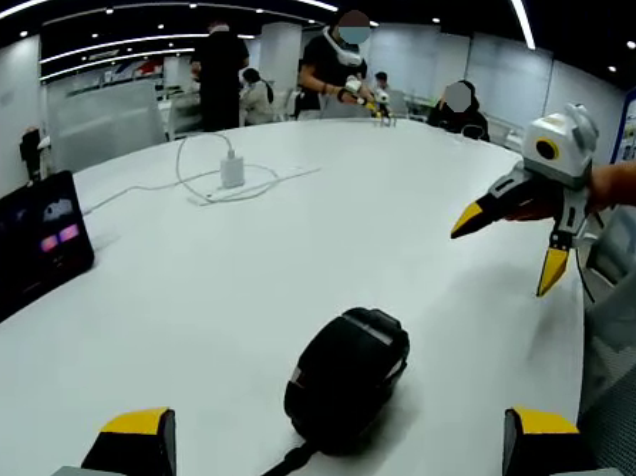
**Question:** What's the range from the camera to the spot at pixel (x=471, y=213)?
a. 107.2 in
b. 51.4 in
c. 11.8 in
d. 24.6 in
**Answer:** c. 11.8 in

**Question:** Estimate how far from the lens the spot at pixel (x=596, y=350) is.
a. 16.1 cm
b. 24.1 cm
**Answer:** b. 24.1 cm

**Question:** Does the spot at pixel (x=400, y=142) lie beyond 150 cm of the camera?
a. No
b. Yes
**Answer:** a. No

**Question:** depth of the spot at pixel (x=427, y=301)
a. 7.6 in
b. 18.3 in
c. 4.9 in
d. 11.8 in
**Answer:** d. 11.8 in

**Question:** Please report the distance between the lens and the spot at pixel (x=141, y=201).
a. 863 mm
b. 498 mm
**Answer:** b. 498 mm

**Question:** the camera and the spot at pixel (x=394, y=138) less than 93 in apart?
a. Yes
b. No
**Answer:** a. Yes

